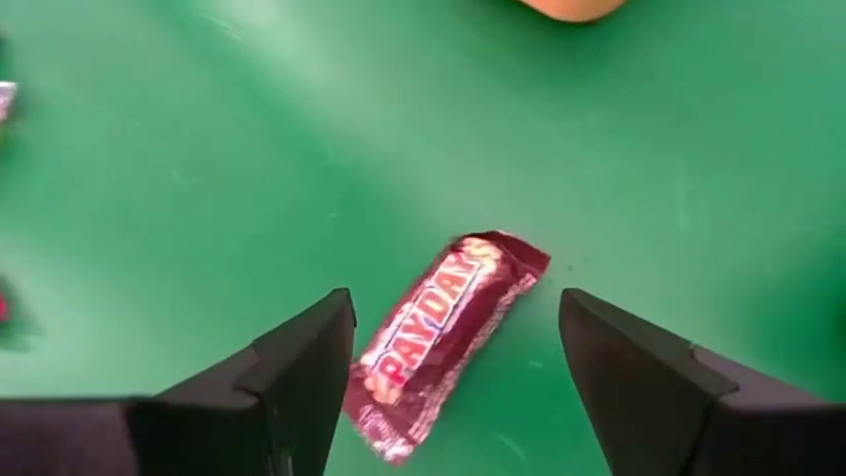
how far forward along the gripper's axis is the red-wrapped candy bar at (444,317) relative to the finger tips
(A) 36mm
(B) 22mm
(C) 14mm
(A) 36mm
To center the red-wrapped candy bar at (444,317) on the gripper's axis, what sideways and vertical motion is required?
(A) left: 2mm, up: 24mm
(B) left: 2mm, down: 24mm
(B) left: 2mm, down: 24mm
